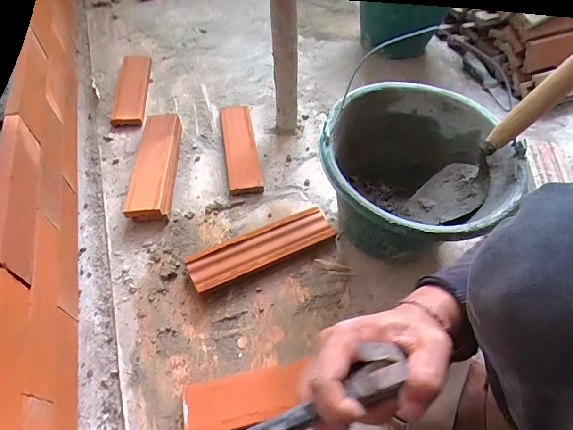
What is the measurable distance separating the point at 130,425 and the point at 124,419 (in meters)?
0.011

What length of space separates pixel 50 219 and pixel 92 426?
27.2 centimetres

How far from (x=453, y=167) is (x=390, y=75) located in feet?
1.153

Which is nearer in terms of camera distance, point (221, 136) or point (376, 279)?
point (376, 279)

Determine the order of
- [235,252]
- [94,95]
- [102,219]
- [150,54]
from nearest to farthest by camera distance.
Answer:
[235,252], [102,219], [94,95], [150,54]

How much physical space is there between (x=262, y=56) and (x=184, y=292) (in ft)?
1.822

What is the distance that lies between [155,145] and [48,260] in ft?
0.849

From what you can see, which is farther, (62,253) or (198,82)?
(198,82)

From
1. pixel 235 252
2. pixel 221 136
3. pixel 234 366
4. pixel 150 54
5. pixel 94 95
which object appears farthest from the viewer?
pixel 150 54

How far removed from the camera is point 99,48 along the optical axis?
86.0 centimetres

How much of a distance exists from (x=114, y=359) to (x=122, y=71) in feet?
1.984

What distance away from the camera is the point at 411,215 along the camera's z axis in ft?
1.864

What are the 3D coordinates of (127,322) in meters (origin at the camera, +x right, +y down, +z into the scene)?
(-0.219, 0.148, 0.506)

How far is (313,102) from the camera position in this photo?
751mm

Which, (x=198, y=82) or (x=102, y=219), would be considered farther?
(x=198, y=82)

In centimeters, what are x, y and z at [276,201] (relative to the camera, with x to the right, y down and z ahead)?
(-1.7, -2.4, 62.7)

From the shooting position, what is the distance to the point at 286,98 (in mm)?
645

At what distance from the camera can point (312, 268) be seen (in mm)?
558

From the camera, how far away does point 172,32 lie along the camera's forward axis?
886 mm

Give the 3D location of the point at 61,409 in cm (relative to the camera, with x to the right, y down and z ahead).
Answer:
(-25.7, 22.3, 42.0)

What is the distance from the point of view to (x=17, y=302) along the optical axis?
38.0cm

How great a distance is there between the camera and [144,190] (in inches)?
22.80

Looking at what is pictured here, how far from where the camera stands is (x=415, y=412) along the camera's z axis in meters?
0.235
